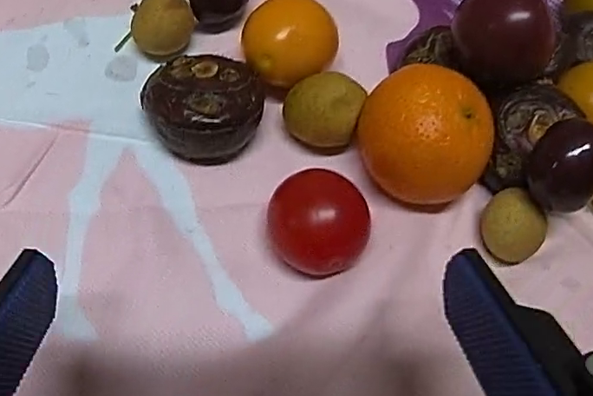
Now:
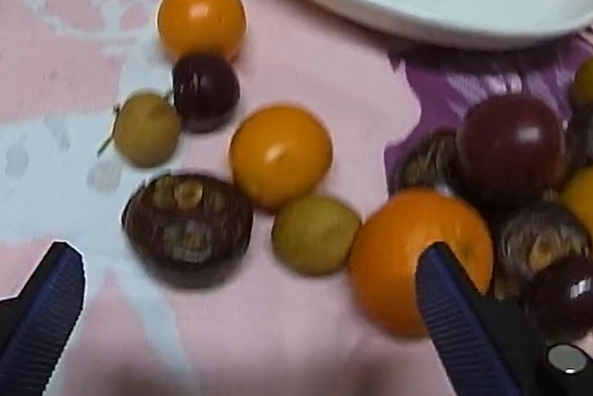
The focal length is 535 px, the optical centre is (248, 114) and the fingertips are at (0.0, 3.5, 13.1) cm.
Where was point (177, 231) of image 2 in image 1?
[194, 99]
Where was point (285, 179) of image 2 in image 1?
[295, 55]
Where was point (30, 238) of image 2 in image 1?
[50, 123]
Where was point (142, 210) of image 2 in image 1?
[161, 83]
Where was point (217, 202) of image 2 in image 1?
[231, 76]
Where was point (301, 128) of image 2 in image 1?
[309, 12]
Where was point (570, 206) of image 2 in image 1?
[564, 91]
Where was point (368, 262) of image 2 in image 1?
[375, 123]
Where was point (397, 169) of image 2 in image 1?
[398, 61]
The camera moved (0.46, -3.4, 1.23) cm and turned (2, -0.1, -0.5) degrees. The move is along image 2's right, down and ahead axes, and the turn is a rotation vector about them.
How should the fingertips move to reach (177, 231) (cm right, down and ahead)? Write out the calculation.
Match in image 1: (194, 99)
Lens distortion: small
Corrected for the turn = (194, 99) rotated by (-2, 0.1, 0.5) degrees = (195, 117)
Shift in y = 117 - 231 = -114 px
Pixels from centre = 117 - 114 = 3 px
Depth = (focal length * move down - pixels from centre * move ahead) / shift = (535 * (-3.4) - 3 * 1.23) / (-114) = (-1819 - 3.69) / (-114) = -1822.69 / (-114) = 16.0 cm
Right of the camera = (x - centre x) * depth / focal length = (177 - 248) * 16.0 / 535 = -2.1 cm
Down from the camera = (y - centre y) * depth / focal length = (231 - 114) * 16.0 / 535 = 3.5 cm
Offset = (right, down, depth) - fingertips = (-2.1, 3.5, 16.0) - (0.0, 3.5, 13.1) = (-2.1, 0.0, 2.9) cm
Is that point where the fingertips would close? no
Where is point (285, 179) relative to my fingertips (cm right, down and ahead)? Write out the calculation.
Match in image 1: (295, 55)
Lens distortion: small
Corrected for the turn = (295, 55) rotated by (-2, 0.1, 0.5) degrees = (296, 74)
Shift in y = 74 - 179 = -105 px
Pixels from centre = 74 - 114 = -40 px
Depth = (focal length * move down - pixels from centre * move ahead) / shift = (535 * (-3.4) - (-40) * 1.23) / (-105) = (-1819 - (-49.2)) / (-105) = -1769.8 / (-105) = 16.9 cm
Right of the camera = (x - centre x) * depth / focal length = (285 - 248) * 16.9 / 535 = 1.2 cm
Down from the camera = (y - centre y) * depth / focal length = (179 - 114) * 16.9 / 535 = 2.1 cm
Offset = (right, down, depth) - fingertips = (1.2, 2.1, 16.9) - (0.0, 3.5, 13.1) = (1.2, -1.4, 3.8) cm
Is that point where the fingertips would close? no
